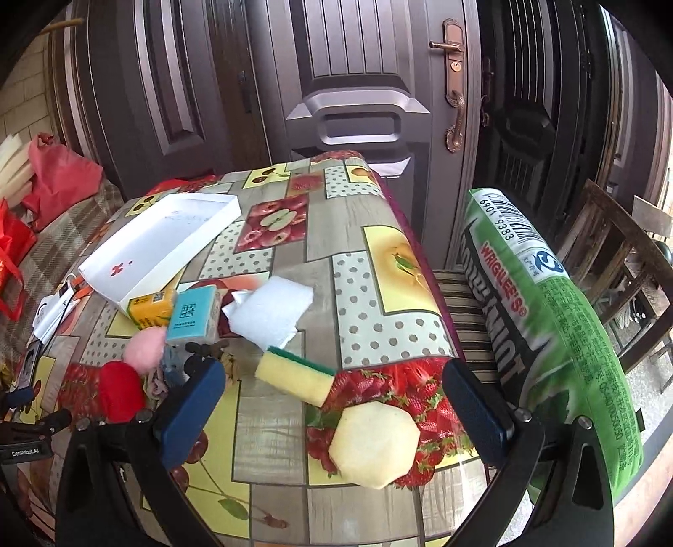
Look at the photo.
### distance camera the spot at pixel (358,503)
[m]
~0.142 m

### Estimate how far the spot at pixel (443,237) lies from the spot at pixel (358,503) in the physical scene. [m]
~1.153 m

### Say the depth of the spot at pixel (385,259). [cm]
~31.8 cm

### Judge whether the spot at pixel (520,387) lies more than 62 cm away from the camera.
no

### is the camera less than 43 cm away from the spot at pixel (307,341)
yes

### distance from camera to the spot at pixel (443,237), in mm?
~1116 mm

